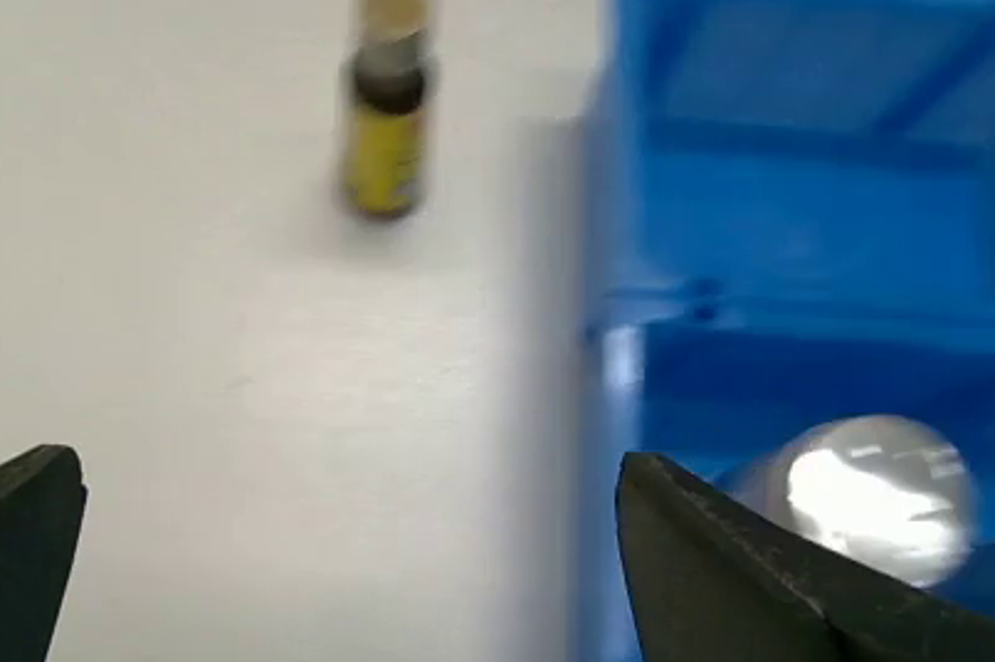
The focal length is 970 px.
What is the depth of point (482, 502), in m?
0.456
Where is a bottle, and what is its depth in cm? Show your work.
Position in the image: (388, 70)
Opposite edges: (345, 93), (427, 97)
Span in the image = √((427 − 345)² + (97 − 93)²) = 82 px
Real span ≈ 3.4 cm
Depth = focal length × real span / span in the image = 970 × 3.4 / 82 = 40.2 cm
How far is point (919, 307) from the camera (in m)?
0.367
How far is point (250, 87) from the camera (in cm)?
50.8
